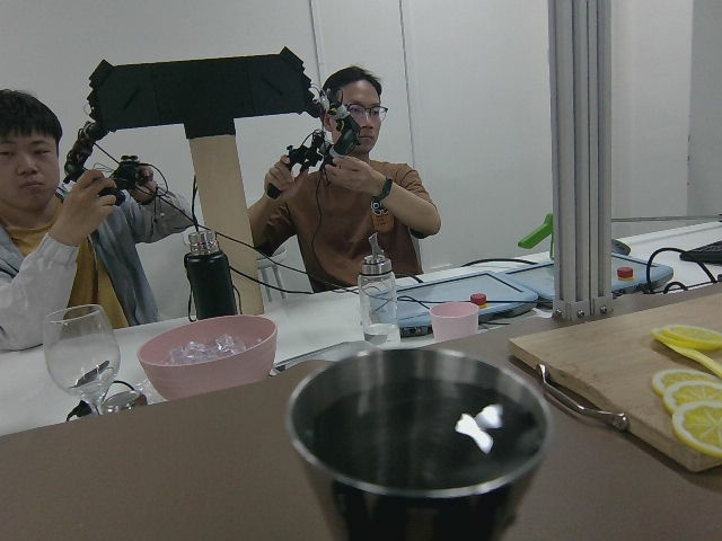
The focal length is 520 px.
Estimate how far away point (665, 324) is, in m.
0.562
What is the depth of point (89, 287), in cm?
136.1
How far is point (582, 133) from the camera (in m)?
0.588
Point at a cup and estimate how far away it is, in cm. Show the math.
Position in the image: (455, 320)
Endpoints: (432, 323), (477, 316)
Apparent span = √((477 - 432)² + (323 - 316)²) = 46 px
Real span ≈ 6.7 cm
Depth = focal length · real span / apparent span = 520 · 6.7 / 46 = 75.7 cm
